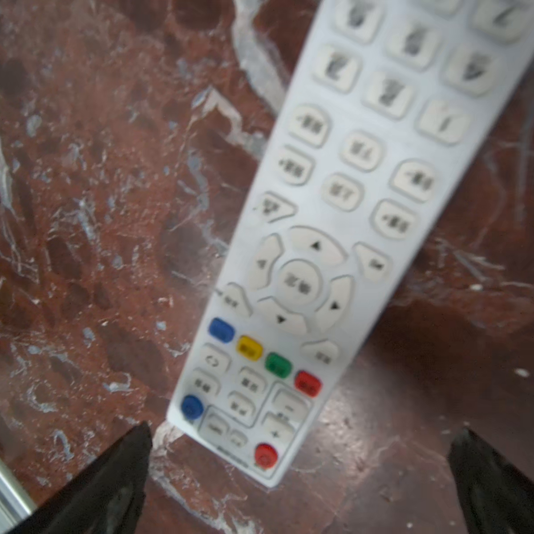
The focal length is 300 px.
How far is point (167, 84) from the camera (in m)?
0.10
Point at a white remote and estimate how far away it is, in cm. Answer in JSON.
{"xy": [409, 73], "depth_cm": 6.9}
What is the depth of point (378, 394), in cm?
11.0
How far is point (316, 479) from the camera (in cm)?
12.3
